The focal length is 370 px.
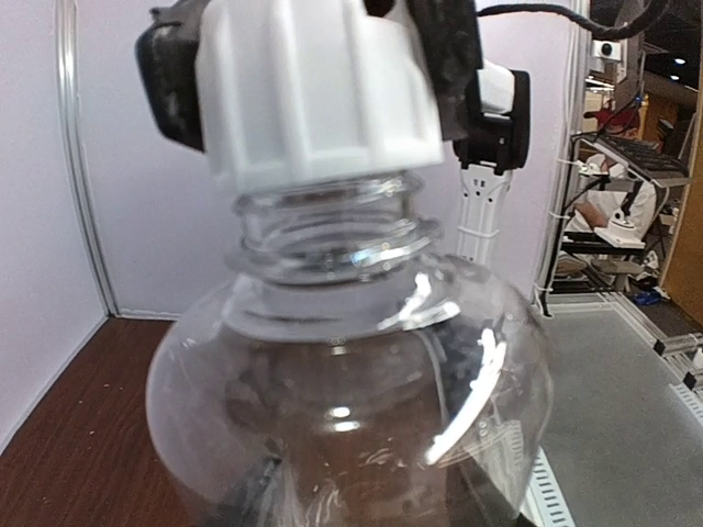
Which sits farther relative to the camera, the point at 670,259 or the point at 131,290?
the point at 670,259

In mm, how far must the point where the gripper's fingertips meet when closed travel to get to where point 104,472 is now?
505

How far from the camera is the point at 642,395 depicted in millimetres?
499

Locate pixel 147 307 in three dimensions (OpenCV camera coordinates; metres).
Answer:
(-0.510, 0.079, 0.781)

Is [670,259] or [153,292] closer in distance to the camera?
[153,292]

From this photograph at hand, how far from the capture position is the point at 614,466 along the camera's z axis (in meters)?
0.389

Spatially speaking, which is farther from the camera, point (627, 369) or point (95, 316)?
point (95, 316)

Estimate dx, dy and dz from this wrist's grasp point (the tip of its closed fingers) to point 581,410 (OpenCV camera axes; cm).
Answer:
(35.1, 16.3, 39.9)

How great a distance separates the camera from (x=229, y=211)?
68.9 cm

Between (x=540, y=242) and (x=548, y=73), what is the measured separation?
0.350 m

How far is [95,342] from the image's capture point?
0.636m

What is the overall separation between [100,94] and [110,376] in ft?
1.845

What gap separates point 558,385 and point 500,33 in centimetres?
63.0

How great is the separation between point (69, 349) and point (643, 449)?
1059 millimetres

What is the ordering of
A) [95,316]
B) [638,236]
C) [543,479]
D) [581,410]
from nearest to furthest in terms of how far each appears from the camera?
[543,479]
[581,410]
[95,316]
[638,236]

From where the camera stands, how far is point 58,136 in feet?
1.824

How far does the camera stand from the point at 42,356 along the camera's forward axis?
51.3cm

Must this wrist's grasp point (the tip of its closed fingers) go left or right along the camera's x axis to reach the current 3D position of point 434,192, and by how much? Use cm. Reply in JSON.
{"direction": "right", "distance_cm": 14.1}

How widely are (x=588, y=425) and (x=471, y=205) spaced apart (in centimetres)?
38.1

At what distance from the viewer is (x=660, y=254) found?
2654mm

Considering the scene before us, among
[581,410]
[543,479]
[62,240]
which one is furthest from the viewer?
[62,240]

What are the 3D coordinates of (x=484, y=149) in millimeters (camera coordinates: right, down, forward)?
(153, -155, 422)

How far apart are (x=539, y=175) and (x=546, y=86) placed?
0.178 m

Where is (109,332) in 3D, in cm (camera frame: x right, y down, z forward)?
(-54.9, 12.5, 67.2)

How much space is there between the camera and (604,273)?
1.154 metres

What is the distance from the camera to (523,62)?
56.0 cm

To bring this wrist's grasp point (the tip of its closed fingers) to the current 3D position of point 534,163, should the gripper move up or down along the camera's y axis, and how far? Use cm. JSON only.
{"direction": "up", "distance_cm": 27.2}
